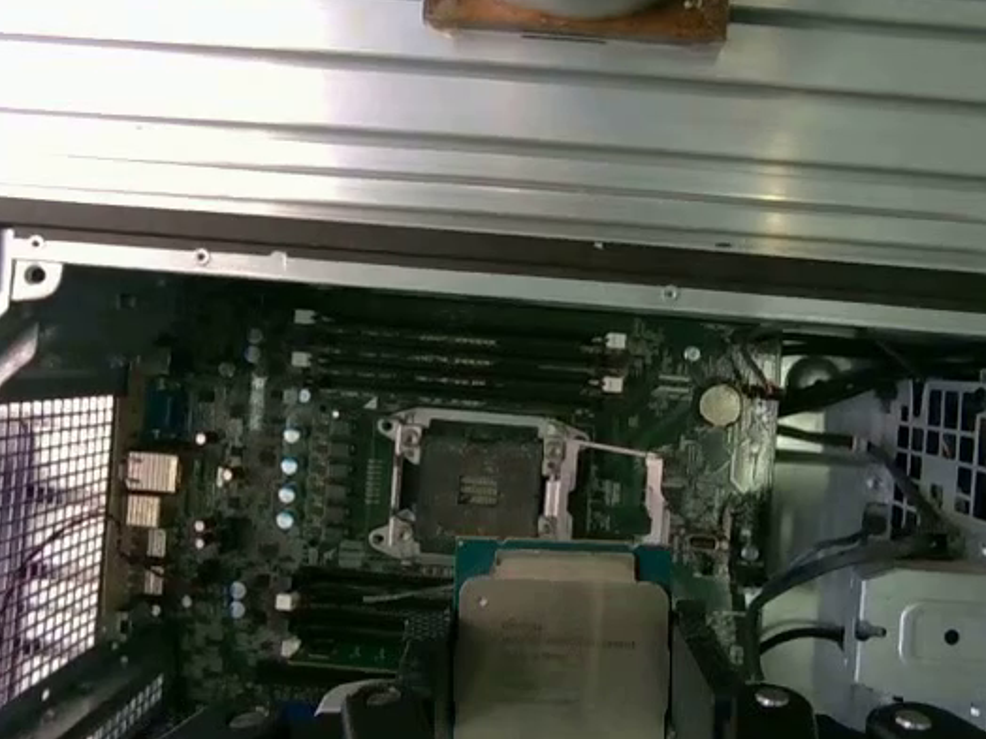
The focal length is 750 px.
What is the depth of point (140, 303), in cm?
29.4
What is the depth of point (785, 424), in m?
0.38
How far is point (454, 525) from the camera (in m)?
0.36
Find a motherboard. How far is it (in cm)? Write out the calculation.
Location: (350, 433)
Edge pixels: (126, 487), (764, 529)
Size in pixels = sqrt((764 - 126)**2 + (529 - 487)**2) = 639 px
Physical size ~ 30.0 cm
Distance = focal length * physical size / size in pixels = 750 * 30.0 / 639 = 35.2 cm
